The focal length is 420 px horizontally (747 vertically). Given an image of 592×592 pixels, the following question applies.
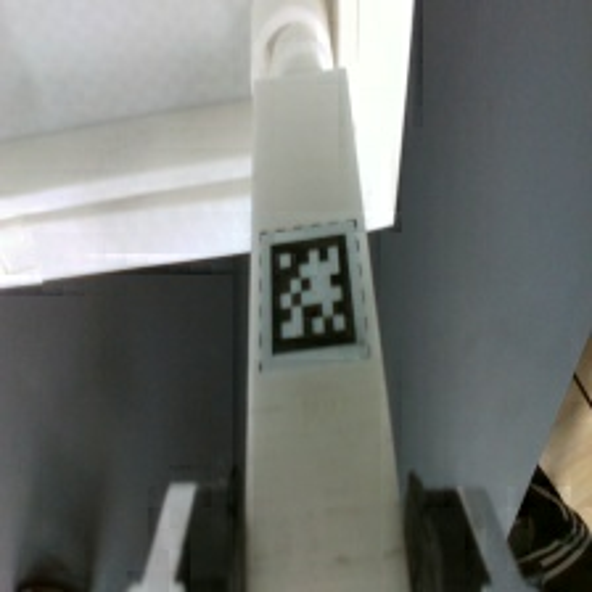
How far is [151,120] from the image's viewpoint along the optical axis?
199 mm

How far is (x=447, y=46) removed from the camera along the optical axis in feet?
0.65

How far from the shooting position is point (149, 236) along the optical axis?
0.20m

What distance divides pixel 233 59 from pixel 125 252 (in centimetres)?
7.3

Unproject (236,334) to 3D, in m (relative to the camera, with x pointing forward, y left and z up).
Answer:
(0.272, 0.042, -0.016)

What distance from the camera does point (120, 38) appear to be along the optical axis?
18.4 centimetres

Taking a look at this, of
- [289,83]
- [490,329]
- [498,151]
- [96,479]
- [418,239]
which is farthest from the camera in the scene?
[96,479]

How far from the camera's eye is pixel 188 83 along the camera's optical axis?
0.20 meters

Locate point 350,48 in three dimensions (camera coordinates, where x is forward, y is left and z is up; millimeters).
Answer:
(163, -19, 53)

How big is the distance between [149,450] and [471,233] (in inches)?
9.72

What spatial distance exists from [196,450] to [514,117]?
0.825 ft

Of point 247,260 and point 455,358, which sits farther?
point 455,358

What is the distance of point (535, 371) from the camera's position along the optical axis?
307 millimetres

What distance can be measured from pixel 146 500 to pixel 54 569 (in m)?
0.12

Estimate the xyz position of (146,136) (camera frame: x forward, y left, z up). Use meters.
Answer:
(0.194, 0.071, 0.041)

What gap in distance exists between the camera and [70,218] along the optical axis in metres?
0.19

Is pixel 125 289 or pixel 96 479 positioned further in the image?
pixel 96 479

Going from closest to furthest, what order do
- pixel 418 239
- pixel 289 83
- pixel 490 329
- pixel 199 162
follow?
1. pixel 289 83
2. pixel 199 162
3. pixel 418 239
4. pixel 490 329

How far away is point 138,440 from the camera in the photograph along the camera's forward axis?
0.32m

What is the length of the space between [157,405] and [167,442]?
0.090ft

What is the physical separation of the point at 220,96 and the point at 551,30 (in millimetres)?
157

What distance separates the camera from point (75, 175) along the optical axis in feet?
0.61
